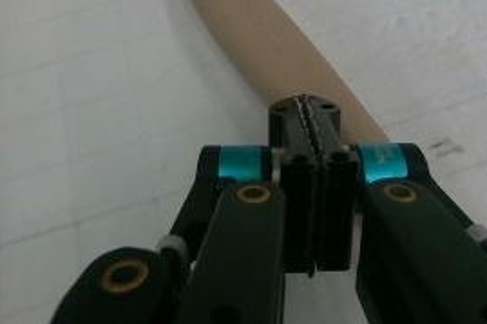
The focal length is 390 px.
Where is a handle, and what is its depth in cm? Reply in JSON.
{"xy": [257, 26], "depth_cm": 12.0}
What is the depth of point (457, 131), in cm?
11.8
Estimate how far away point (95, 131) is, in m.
0.129
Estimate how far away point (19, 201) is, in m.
0.120
